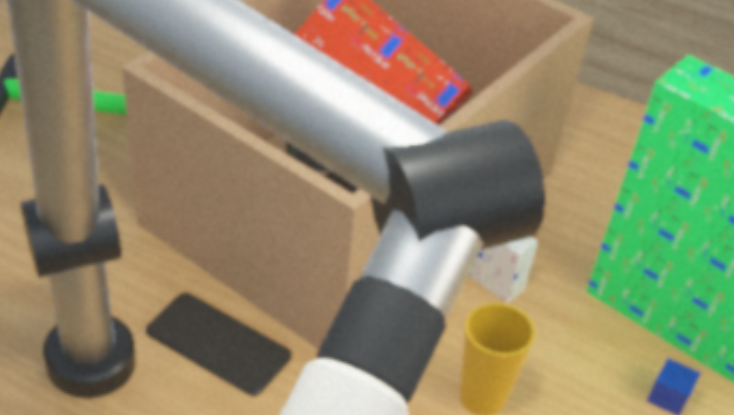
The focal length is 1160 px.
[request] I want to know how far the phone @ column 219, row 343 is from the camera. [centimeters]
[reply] 118.4 centimeters
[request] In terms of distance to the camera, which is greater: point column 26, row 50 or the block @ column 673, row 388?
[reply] The block @ column 673, row 388
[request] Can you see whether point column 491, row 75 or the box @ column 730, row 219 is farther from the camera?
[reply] Point column 491, row 75
